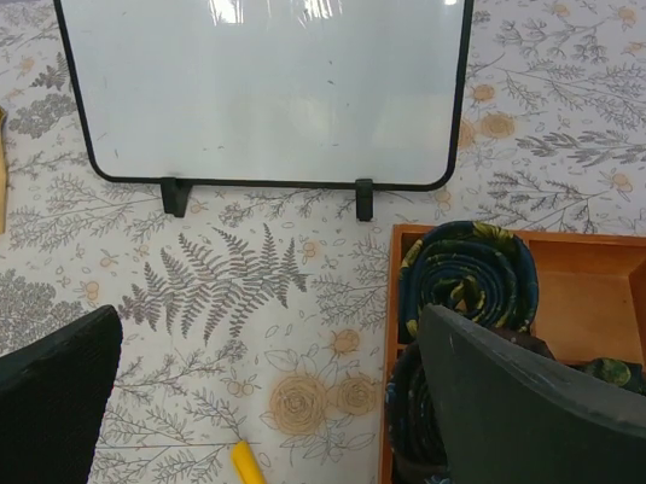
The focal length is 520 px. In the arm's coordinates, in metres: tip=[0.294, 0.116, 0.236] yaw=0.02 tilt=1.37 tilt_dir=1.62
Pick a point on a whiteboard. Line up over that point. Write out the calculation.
Whiteboard: at (267, 70)
Spot straight below the gripper: (324, 442)
Error right in the image ≈ -0.023 m
Error up in the image ≈ 0.243 m
Image right, in the arm's axes = (cos(yaw), sin(yaw)) = (cos(0.02), sin(0.02)) = (1.000, 0.020)
Image up, in the arm's axes = (-sin(yaw), cos(yaw)) = (-0.020, 1.000)
Move = error right · image right + error up · image up = -0.023 · (1.000, 0.020) + 0.243 · (-0.020, 1.000) = (-0.028, 0.243) m
Target = tip + move = (0.294, 0.116) + (-0.028, 0.243) = (0.266, 0.359) m
Length of the move = √((-0.028)² + 0.243²) = 0.245 m
Already lined up (within 0.02 m)? 0.245 ≥ 0.02, so no
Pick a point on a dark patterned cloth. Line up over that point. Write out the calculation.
Dark patterned cloth: at (466, 266)
Spot straight below the gripper: (324, 442)
Error right in the image ≈ 0.103 m
Error up in the image ≈ 0.105 m
Image right, in the arm's axes = (cos(yaw), sin(yaw)) = (cos(0.02), sin(0.02)) = (1.000, 0.020)
Image up, in the arm's axes = (-sin(yaw), cos(yaw)) = (-0.020, 1.000)
Move = error right · image right + error up · image up = 0.103 · (1.000, 0.020) + 0.105 · (-0.020, 1.000) = (0.101, 0.107) m
Target = tip + move = (0.294, 0.116) + (0.101, 0.107) = (0.395, 0.223) m
Length of the move = √(0.101² + 0.107²) = 0.147 m
Already lined up (within 0.02 m)? 0.147 ≥ 0.02, so no
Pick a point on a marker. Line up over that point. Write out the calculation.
Marker: at (242, 459)
Spot straight below the gripper: (324, 442)
Error right in the image ≈ -0.054 m
Error up in the image ≈ -0.012 m
Image right, in the arm's axes = (cos(yaw), sin(yaw)) = (cos(0.02), sin(0.02)) = (1.000, 0.020)
Image up, in the arm's axes = (-sin(yaw), cos(yaw)) = (-0.020, 1.000)
Move = error right · image right + error up · image up = -0.054 · (1.000, 0.020) + (-0.012) · (-0.020, 1.000) = (-0.054, -0.013) m
Target = tip + move = (0.294, 0.116) + (-0.054, -0.013) = (0.240, 0.103) m
Length of the move = √((-0.054)² + (-0.013)²) = 0.056 m
Already lined up (within 0.02 m)? 0.056 ≥ 0.02, so no
